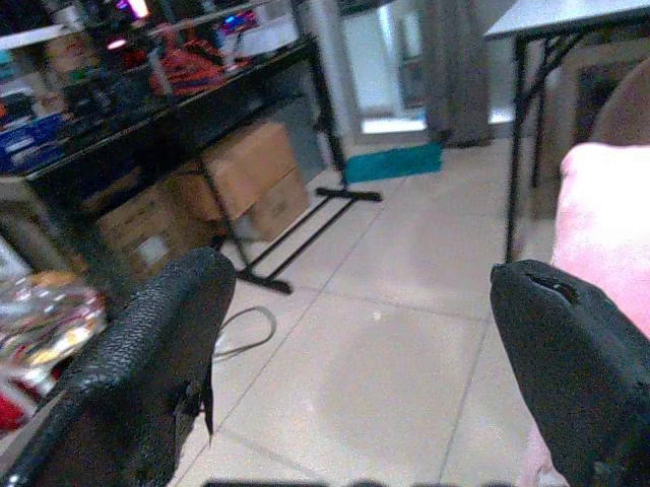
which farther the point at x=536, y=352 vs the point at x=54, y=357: The point at x=54, y=357
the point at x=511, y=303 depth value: 9.4cm
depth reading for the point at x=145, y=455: 6.4cm
